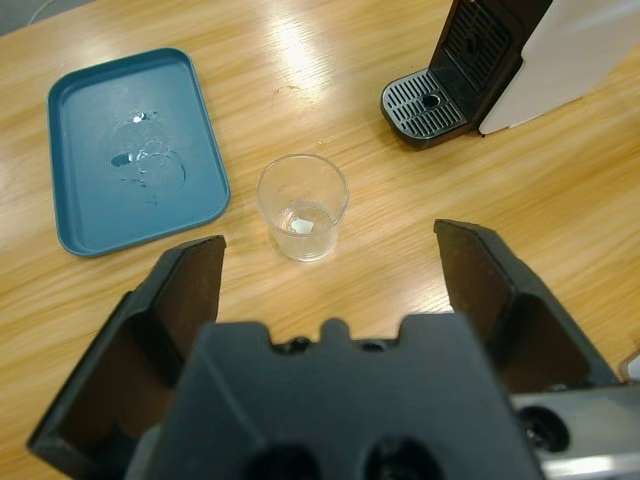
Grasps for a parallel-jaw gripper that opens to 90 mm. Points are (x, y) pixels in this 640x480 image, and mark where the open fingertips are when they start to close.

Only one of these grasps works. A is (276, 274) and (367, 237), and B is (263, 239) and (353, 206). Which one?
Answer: B

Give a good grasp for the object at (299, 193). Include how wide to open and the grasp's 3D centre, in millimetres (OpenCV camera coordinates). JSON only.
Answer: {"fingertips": [[255, 220], [352, 212]], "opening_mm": 90, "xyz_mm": [-21, -40, 275]}

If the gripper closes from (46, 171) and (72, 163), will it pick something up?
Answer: Yes

